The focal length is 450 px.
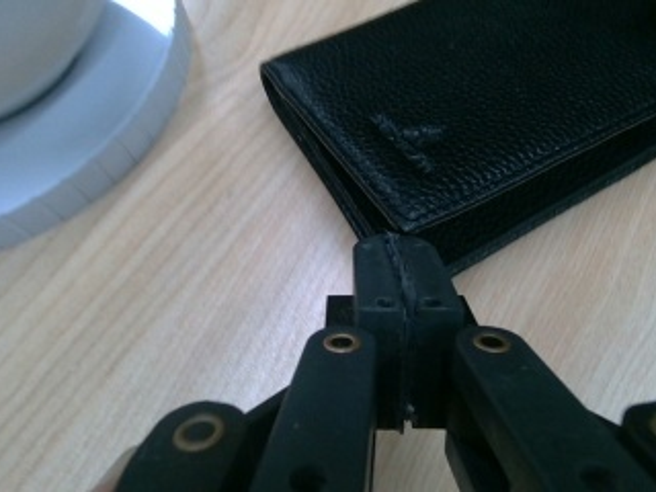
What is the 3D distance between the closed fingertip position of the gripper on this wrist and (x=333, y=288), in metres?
0.029

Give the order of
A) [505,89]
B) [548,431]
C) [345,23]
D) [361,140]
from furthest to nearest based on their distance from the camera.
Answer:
[345,23] → [505,89] → [361,140] → [548,431]

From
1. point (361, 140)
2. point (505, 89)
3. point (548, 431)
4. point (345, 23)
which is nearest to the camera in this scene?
point (548, 431)

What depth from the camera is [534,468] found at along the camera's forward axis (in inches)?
1.87

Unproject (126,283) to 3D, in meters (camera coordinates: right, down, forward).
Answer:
(-0.063, 0.012, 0.142)

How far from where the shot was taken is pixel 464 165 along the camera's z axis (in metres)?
0.103

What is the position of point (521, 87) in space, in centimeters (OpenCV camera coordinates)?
(6.0, -4.9, 13.5)

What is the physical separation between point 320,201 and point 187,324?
57 millimetres

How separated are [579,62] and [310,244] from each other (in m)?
0.104

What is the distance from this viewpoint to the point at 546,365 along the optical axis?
0.211 ft

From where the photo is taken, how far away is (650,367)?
0.126m

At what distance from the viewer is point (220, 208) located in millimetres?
151

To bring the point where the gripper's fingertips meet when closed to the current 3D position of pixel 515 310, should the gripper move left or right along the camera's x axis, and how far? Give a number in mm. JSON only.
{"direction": "right", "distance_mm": 43}

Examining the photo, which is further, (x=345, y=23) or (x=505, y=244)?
(x=345, y=23)

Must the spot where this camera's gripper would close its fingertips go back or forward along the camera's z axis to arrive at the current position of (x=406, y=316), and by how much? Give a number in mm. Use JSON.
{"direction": "back", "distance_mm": 36}

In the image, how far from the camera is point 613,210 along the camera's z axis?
0.146 meters

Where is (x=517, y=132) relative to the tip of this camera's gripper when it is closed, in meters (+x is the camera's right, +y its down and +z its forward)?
(0.041, -0.040, 0.013)

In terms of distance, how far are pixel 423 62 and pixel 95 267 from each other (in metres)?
0.124

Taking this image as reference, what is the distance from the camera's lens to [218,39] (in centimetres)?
18.1

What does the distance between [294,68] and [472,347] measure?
10.2 centimetres

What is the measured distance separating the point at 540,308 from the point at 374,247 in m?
0.071

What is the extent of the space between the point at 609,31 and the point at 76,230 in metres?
0.190

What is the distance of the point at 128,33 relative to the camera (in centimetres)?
16.5

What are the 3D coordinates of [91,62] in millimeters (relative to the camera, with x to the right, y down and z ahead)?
(-84, -65, 160)

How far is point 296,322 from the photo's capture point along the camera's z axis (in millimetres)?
135

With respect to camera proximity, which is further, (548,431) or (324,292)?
(324,292)

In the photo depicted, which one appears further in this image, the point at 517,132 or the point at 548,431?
the point at 517,132
